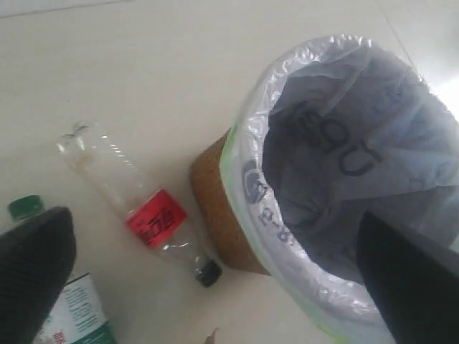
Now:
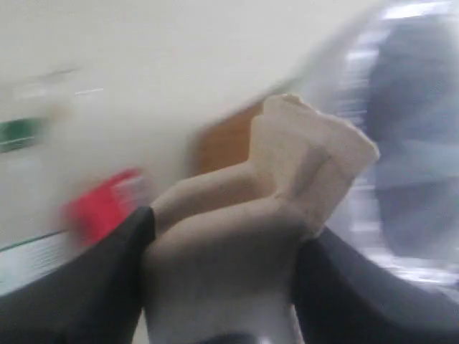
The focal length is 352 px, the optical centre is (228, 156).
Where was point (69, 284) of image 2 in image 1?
on the gripper
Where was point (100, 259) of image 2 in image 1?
on the gripper
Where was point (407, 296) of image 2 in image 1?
on the gripper
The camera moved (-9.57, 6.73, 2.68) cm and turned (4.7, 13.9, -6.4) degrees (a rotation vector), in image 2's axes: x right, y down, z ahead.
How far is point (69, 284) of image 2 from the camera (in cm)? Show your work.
Match in image 1: it moves with the camera, so can't triangulate
Estimated depth ≈ 7.6 cm
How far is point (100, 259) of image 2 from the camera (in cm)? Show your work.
Match in image 1: it moves with the camera, so can't triangulate
Estimated depth ≈ 8.8 cm
